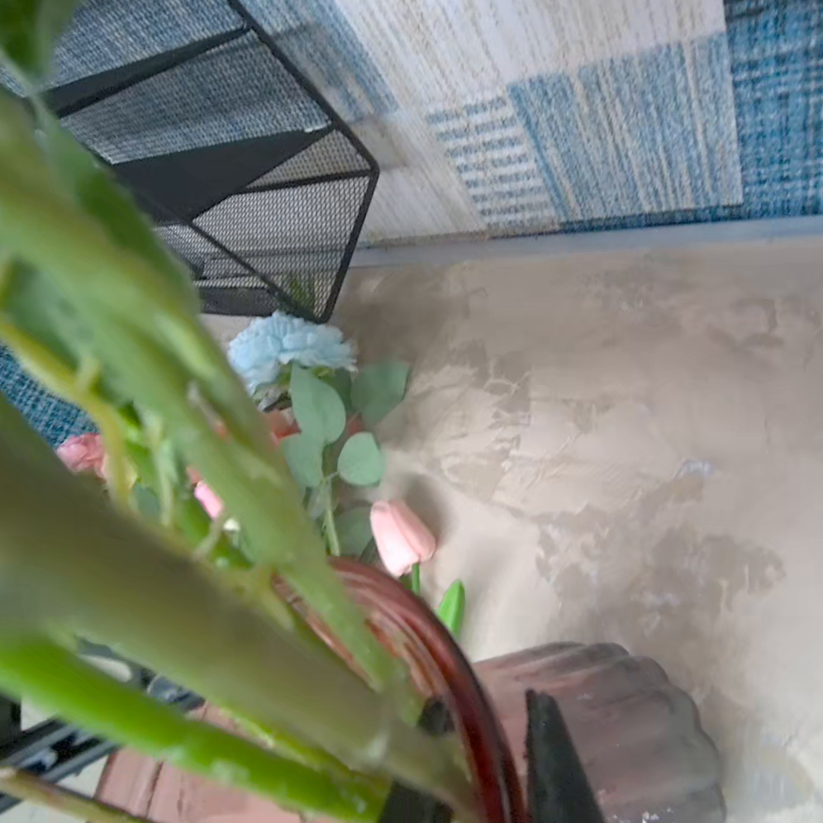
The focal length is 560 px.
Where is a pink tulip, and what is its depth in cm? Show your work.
Location: (406, 542)
Edges: (377, 502), (416, 563)
Size in pixels = √((416 − 377)² + (563 − 502)²) = 72 px
Actual size ≈ 4.5 cm
Depth = focal length × actual size ÷ size in pixels = 560 × 4.5 ÷ 72 = 35.0 cm
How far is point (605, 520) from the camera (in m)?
0.319
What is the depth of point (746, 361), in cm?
31.7
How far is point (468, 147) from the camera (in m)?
0.405
